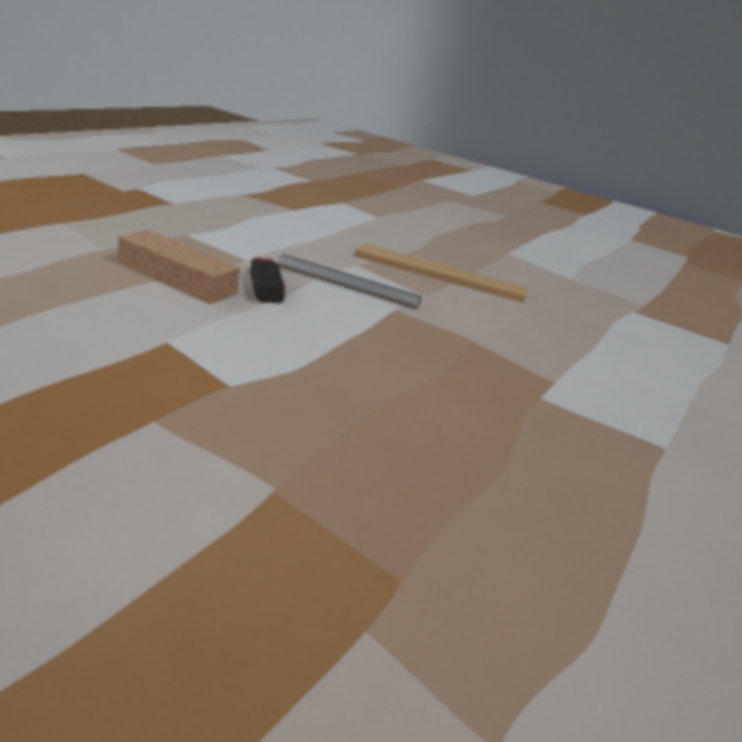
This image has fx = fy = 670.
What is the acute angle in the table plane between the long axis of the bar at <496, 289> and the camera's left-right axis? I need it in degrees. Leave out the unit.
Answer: 17
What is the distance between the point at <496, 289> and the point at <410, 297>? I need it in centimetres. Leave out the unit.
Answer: 6.8
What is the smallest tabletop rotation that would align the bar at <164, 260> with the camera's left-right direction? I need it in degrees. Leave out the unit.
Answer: 30
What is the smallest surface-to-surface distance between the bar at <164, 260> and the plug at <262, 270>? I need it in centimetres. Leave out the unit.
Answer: 0.8
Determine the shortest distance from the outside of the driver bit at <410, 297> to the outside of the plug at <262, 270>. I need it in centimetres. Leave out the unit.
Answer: 0.6
